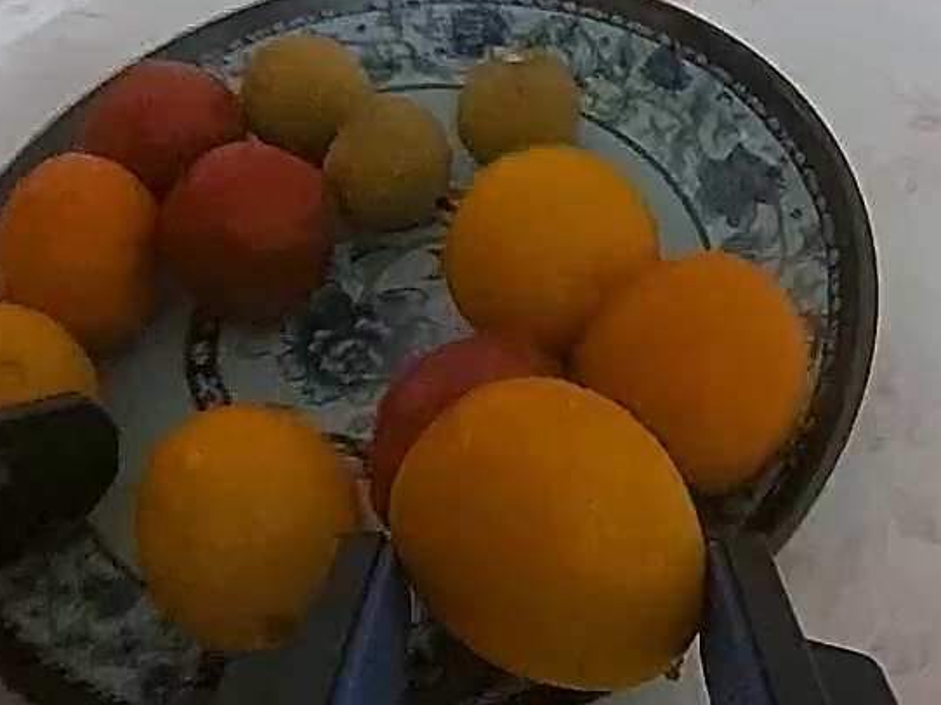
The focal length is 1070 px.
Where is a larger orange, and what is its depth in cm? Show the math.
Position in the image: (542, 528)
Edges: (437, 420), (676, 659)
Span in pixels = √((676 − 437)² + (659 − 420)²) = 338 px
Actual span ≈ 3.8 cm
Distance = focal length × actual span / span in pixels = 1070 × 3.8 / 338 = 12.0 cm
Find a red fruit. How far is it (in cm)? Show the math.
Position in the image: (254, 214)
Edges: (233, 317), (258, 143)
Span in pixels = √((258 − 233)² + (317 − 143)²) = 176 px
Actual span ≈ 3.0 cm
Distance = focal length × actual span / span in pixels = 1070 × 3.0 / 176 = 18.2 cm
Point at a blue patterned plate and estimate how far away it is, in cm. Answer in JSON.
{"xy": [735, 167], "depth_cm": 19.5}
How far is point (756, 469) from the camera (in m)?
0.137
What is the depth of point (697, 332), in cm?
13.5
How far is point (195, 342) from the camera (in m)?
0.188
